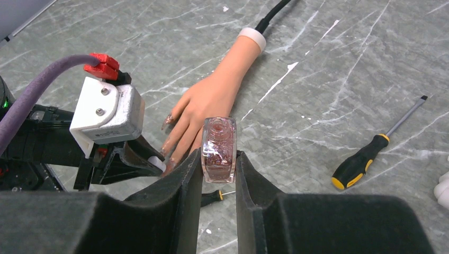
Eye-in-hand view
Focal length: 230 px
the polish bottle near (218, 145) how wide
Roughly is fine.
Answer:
20 mm
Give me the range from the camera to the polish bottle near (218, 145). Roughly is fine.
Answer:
131 mm
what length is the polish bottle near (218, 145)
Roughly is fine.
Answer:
40 mm
